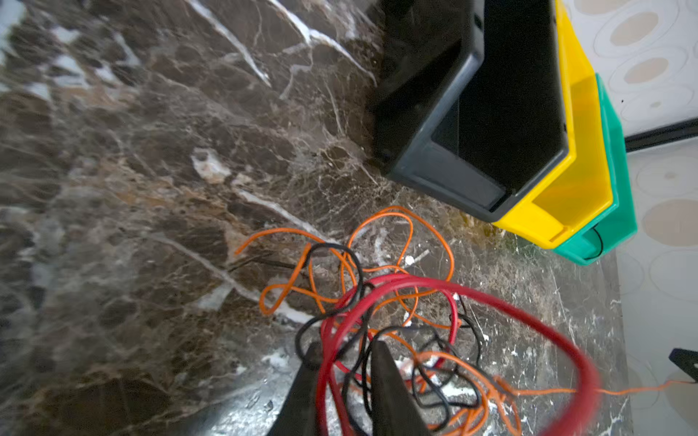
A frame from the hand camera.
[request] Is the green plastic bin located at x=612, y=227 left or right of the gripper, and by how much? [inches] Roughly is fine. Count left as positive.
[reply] -13
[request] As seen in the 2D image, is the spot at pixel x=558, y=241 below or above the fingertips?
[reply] above
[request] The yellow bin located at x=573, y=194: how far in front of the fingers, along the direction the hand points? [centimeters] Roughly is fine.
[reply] 17
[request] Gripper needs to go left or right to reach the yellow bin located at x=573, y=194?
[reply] right
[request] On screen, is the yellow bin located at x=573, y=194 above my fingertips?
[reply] yes
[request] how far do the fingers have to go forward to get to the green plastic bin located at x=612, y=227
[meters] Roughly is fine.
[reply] 0.20
